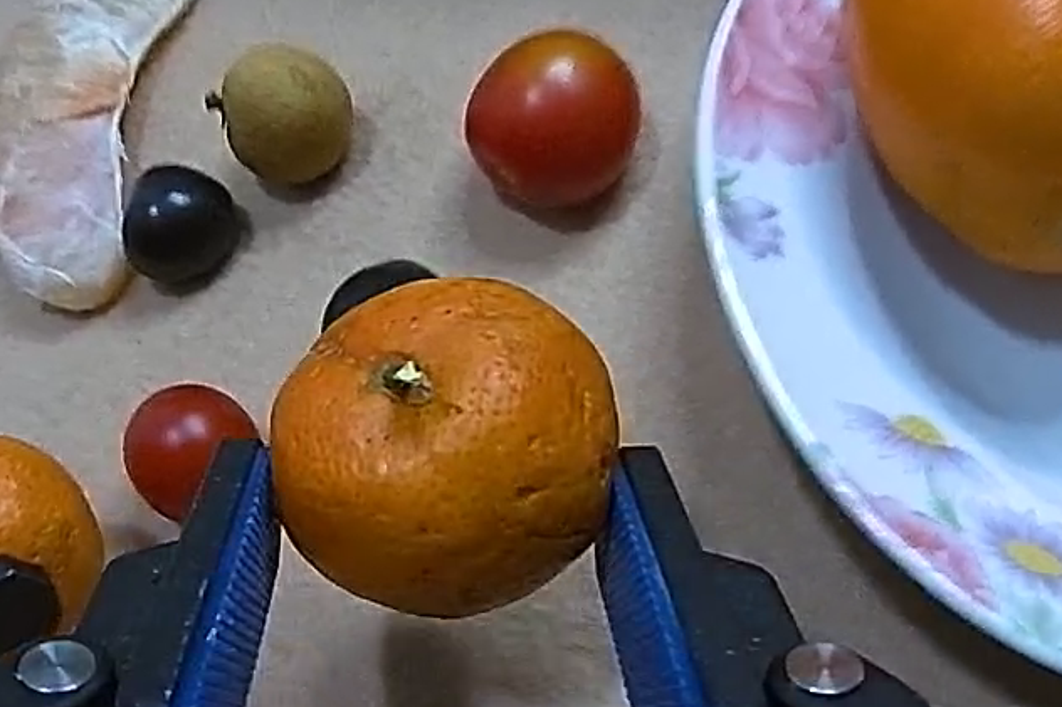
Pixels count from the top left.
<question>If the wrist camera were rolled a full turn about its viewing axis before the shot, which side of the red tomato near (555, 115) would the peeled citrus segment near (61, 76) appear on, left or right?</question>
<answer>left</answer>
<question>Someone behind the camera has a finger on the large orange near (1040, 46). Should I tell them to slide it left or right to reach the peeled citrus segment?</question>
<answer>left</answer>
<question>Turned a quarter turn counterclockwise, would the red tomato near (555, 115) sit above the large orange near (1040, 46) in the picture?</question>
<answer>no</answer>
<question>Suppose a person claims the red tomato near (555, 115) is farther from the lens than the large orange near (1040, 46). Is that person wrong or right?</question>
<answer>right</answer>
